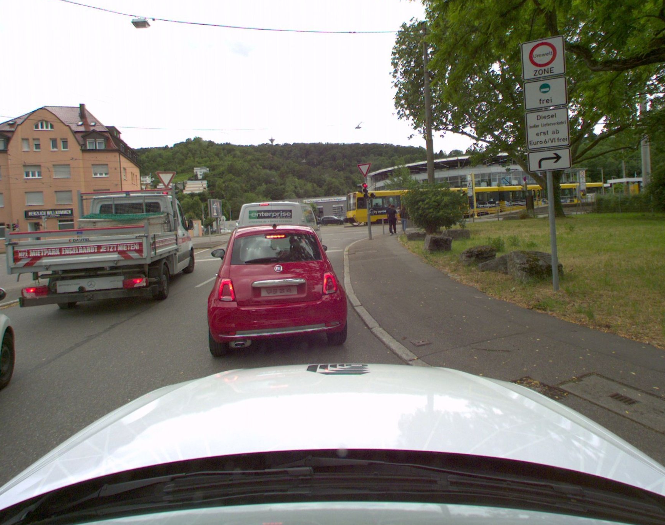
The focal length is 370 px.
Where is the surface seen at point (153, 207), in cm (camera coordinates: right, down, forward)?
(-428, -132, 884)

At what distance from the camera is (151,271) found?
8413 millimetres

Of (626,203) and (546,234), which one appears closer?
(546,234)

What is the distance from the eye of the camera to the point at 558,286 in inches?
242

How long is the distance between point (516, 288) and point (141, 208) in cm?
815

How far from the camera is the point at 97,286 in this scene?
21.6ft

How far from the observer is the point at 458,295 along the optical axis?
21.3 ft

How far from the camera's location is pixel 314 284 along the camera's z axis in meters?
4.33

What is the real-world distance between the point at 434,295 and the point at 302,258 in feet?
10.5

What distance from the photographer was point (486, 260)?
8477 mm

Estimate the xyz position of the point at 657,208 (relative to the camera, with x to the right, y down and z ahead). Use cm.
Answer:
(1920, -320, 2181)

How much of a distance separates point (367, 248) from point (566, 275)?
26.4 ft

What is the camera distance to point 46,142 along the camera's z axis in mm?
43461

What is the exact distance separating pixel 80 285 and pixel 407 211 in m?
15.1

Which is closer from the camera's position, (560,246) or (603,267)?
(603,267)

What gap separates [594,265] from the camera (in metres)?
7.54

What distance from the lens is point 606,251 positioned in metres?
9.16

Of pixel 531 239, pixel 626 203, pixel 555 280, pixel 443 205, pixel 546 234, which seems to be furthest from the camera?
pixel 626 203

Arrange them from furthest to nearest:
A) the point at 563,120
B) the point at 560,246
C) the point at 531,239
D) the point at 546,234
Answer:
the point at 546,234 > the point at 531,239 > the point at 560,246 > the point at 563,120

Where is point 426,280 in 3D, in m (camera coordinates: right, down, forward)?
(1.98, 0.35, 7.92)

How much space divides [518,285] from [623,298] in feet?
5.04

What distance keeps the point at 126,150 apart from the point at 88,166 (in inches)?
313

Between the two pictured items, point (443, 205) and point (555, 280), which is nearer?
point (555, 280)
